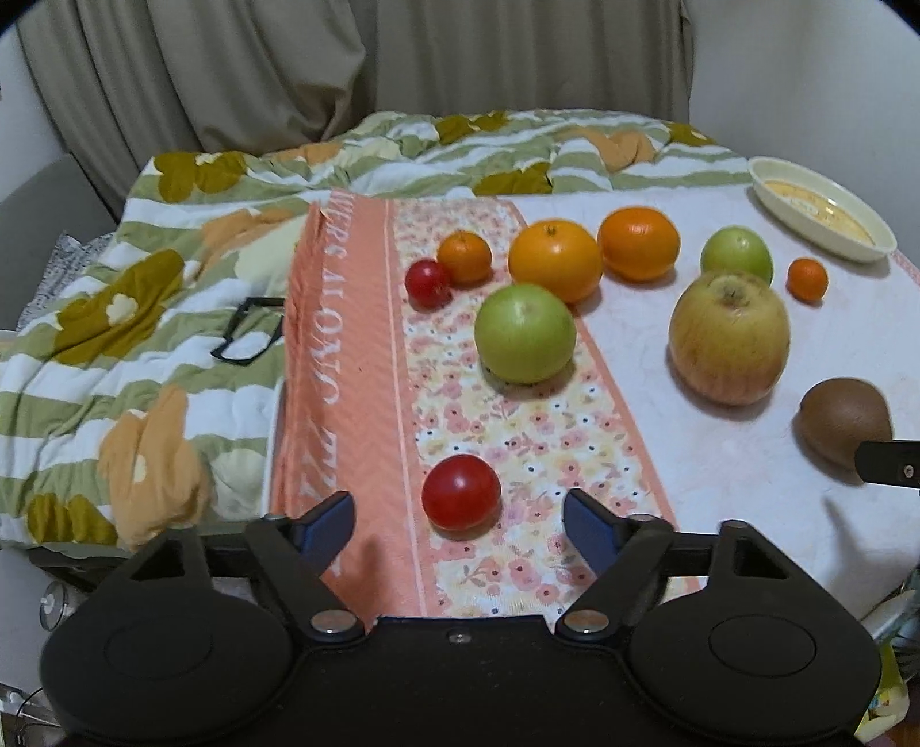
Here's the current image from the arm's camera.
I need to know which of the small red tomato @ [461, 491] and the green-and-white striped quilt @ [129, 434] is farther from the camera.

The green-and-white striped quilt lies farther out.

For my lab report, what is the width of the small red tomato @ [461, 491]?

3.3 centimetres

